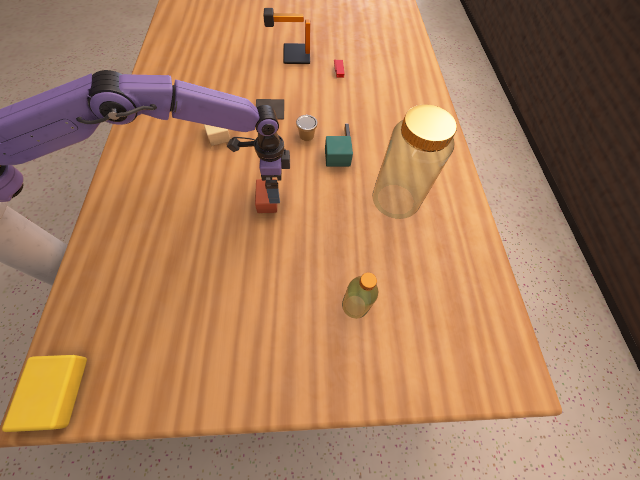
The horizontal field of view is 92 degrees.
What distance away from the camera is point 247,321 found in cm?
76.3

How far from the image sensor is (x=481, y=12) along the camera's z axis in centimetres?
270.9

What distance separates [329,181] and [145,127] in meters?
0.661

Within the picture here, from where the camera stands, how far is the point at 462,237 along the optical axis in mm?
902

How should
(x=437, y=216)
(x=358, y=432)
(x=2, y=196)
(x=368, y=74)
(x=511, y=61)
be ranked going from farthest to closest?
(x=511, y=61) → (x=358, y=432) → (x=368, y=74) → (x=437, y=216) → (x=2, y=196)

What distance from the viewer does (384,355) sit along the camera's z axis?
0.740 metres

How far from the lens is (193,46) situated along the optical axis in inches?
49.97

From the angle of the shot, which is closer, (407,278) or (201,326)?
(201,326)

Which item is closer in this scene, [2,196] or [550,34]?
[2,196]

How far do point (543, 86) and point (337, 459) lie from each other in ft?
8.250

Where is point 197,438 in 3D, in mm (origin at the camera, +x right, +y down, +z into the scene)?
(-517, 838, 1295)

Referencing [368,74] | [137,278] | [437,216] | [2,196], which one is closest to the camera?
[2,196]

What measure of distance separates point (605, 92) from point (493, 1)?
4.930 ft

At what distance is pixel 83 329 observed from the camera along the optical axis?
2.418 feet

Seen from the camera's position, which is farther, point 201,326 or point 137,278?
point 137,278

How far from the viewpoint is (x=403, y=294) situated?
2.667 ft

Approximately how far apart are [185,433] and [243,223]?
52.1 centimetres

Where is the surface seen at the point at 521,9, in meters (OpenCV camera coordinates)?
(1.461, -1.672, 2.225)

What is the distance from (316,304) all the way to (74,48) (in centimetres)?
309.0

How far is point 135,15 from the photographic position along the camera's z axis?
2714 millimetres

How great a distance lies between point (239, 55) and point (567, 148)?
6.378ft

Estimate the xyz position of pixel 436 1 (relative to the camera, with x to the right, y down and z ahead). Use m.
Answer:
(1.159, -2.373, 3.054)

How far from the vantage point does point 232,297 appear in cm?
78.9
